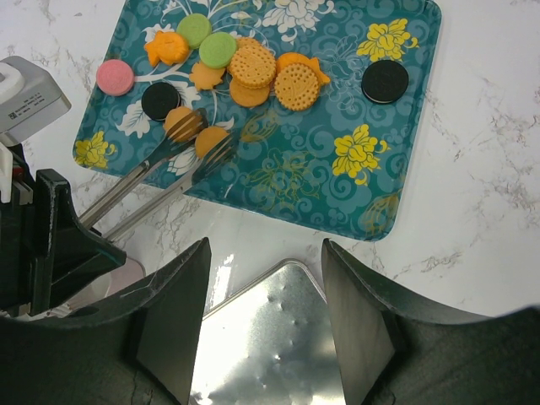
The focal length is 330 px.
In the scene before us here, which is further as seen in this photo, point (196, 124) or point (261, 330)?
point (196, 124)

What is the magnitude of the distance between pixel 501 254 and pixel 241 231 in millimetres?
252

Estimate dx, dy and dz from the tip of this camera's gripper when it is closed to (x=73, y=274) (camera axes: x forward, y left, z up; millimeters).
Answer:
(100, 147, -34)

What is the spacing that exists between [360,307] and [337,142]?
28.0 centimetres

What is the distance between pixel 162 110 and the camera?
1.250ft

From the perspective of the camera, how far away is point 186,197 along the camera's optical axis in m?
0.38

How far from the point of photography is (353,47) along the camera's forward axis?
0.36 metres

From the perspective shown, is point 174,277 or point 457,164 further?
point 457,164

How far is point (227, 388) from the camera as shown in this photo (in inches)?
13.03

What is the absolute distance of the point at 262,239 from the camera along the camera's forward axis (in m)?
0.35

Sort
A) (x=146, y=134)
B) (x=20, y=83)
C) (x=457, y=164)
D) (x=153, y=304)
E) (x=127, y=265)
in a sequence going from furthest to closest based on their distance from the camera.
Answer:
(x=146, y=134), (x=127, y=265), (x=457, y=164), (x=20, y=83), (x=153, y=304)

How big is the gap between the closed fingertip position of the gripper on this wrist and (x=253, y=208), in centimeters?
20.5

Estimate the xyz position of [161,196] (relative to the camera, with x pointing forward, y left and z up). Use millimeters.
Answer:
(303, 98, 7)

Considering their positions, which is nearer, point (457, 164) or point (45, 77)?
point (45, 77)

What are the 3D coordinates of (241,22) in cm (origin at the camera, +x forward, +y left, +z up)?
(39.4, 3.2, 21.8)

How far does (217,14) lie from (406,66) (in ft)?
0.77

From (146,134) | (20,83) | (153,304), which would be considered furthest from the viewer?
(146,134)

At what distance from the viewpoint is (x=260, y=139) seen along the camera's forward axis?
1.194 feet

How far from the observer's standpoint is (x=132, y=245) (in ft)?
1.24

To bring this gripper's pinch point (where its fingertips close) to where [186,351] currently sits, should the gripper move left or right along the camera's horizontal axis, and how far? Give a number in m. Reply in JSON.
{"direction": "left", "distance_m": 0.025}

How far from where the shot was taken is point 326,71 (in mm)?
362

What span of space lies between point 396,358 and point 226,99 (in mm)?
357

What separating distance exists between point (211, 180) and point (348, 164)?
0.492 ft

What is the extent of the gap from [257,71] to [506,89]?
0.827 feet

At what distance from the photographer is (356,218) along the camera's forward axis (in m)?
0.33

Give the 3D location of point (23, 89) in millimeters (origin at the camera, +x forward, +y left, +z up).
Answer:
(171, 129, 60)

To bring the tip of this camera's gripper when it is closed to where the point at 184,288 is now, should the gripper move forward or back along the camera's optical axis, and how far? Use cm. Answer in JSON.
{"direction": "back", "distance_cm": 4.4}
